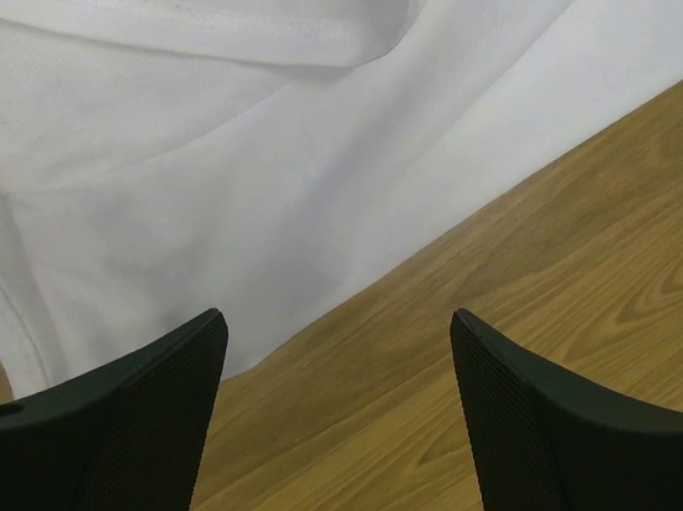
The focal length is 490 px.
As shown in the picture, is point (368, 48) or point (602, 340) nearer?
point (368, 48)

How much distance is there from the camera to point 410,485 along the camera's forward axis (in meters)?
0.238

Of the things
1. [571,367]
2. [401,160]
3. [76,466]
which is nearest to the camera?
[76,466]

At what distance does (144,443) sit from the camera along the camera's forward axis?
0.313 ft

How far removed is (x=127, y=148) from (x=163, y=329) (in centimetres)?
6.9

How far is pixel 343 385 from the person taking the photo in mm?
215

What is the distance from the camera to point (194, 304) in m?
0.189

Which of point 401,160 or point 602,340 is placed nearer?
point 401,160

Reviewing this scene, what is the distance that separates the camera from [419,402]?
228mm

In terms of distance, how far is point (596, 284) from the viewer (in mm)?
238

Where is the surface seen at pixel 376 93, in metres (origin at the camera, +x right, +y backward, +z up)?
(0.014, -0.187, 0.062)

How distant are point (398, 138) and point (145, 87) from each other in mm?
94

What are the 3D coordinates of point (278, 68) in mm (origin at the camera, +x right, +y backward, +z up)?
(-22, -176, 67)

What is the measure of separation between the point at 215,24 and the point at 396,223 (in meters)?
0.100

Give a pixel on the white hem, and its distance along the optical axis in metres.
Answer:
[229, 40], 0.170 metres

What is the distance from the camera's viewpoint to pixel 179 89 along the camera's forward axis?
17.0cm

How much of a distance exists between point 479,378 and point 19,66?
16.9cm

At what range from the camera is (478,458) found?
0.389 ft
